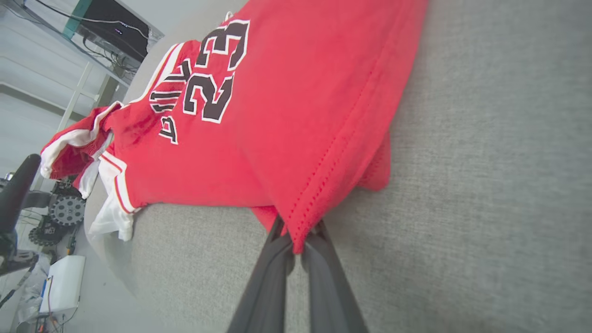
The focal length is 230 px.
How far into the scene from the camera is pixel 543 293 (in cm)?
7.4

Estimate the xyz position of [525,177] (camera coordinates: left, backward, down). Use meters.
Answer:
(-0.088, -0.085, -0.002)

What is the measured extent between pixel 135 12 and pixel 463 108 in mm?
1121

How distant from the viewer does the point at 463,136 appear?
0.100m

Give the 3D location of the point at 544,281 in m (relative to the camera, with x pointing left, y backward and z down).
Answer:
(-0.086, -0.074, 0.034)

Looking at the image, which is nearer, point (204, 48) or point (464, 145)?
point (464, 145)

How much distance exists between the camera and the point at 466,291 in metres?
0.085

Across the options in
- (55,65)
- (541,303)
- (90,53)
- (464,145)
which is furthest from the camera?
(55,65)

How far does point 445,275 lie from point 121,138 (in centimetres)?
36.7

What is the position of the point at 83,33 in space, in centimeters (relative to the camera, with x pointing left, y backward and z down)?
(117.4, -118.4, -83.2)

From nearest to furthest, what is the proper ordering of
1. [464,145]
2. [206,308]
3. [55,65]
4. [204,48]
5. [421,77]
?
[464,145], [421,77], [206,308], [204,48], [55,65]

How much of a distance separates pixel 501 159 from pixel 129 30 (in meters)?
1.726

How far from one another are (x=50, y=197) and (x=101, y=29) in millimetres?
1062

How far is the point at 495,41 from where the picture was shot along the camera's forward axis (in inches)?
4.11

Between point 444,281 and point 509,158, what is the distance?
5.6 cm

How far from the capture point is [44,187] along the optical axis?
141.2 centimetres

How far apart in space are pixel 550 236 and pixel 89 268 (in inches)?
68.93

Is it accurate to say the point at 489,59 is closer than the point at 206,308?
Yes

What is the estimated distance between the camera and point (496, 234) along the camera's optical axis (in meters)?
0.085

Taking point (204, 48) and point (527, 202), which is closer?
point (527, 202)

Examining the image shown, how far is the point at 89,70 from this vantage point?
182.8cm

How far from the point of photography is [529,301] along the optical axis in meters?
0.075

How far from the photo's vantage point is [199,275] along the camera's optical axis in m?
0.180
